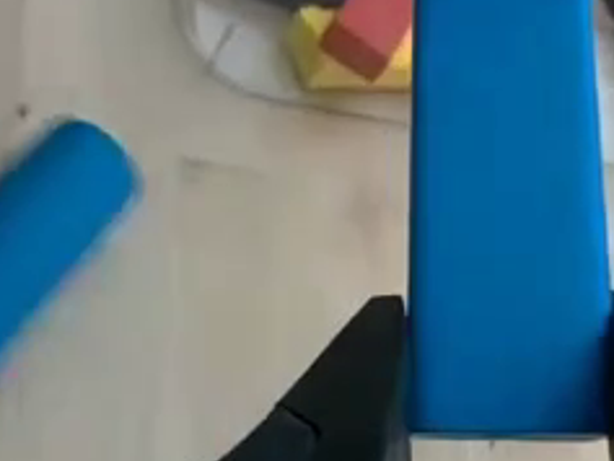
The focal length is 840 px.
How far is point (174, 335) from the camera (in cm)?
22.8
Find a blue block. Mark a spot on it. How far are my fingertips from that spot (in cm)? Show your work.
Where the fingertips would meet: pixel (501, 327), depth ≈ 10.9 cm
Blue block: pixel (511, 296), depth ≈ 9.8 cm
Forward = object depth - fingertip depth = 9.8 - 10.9 = -1.1 cm
Right of the fingertips ≈ 0.0 cm
Down from the fingertips ≈ -0.5 cm
Distance = √(forward² + right² + down²) = √((-1.1)² + 0.0² + (-0.5)²) = 1.2 cm
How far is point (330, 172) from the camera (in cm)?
29.3
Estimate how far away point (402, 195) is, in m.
0.307
